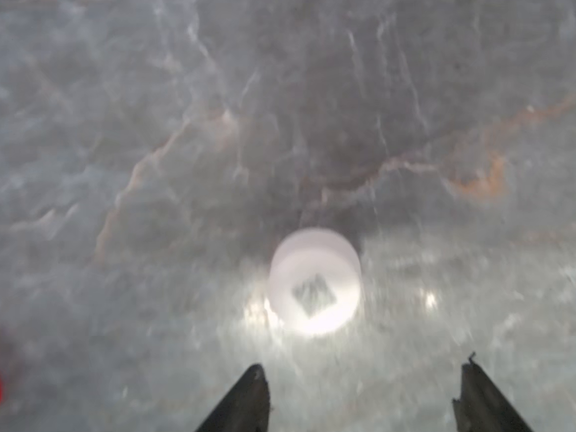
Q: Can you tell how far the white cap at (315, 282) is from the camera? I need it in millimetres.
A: 100 millimetres
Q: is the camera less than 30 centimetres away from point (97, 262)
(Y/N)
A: Y
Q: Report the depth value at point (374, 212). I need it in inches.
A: 4.0 inches
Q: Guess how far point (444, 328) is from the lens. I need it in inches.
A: 4.5 inches
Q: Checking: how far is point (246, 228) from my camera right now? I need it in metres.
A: 0.109 metres
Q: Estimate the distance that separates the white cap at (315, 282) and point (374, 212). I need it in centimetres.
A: 2.7 centimetres
